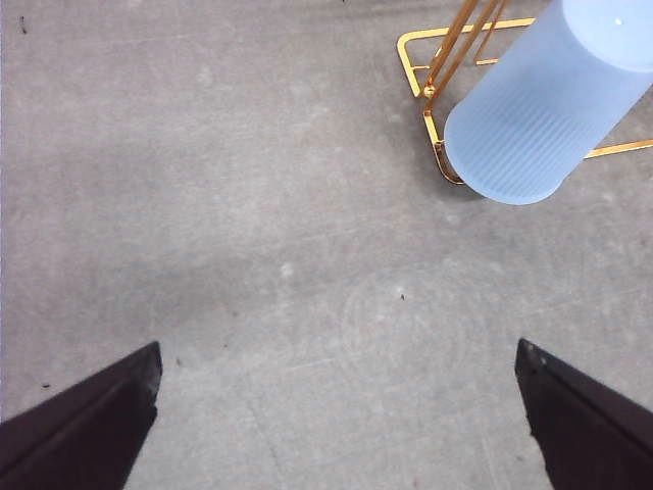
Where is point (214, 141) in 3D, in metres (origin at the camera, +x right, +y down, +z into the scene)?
(-0.087, -0.072, 0.324)

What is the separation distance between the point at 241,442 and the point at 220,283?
9.6 centimetres

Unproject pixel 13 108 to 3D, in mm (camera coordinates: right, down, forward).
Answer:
(-218, -91, 310)

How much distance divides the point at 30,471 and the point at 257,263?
233mm

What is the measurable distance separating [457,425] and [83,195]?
10.99 inches

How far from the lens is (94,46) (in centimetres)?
33.2

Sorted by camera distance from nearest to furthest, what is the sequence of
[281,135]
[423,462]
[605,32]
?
[605,32] → [423,462] → [281,135]

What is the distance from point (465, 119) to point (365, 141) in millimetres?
82

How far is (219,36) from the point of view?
35.0 centimetres

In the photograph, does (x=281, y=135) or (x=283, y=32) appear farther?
(x=283, y=32)

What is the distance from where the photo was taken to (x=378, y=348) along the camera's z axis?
11.75 inches

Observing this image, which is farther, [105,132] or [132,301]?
[105,132]

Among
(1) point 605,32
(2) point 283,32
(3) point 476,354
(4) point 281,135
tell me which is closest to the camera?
(1) point 605,32

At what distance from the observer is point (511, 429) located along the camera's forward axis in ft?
0.970

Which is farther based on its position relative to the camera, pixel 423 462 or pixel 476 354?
pixel 476 354

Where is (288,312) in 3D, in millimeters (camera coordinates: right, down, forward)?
(-33, 44, 297)

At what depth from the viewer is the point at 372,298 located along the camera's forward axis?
0.308 meters

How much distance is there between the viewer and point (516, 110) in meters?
0.241

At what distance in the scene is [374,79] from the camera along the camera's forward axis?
1.178 ft

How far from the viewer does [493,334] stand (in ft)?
1.025

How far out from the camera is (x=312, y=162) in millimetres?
330

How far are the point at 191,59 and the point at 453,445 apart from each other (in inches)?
12.58

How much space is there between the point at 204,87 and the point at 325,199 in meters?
0.121
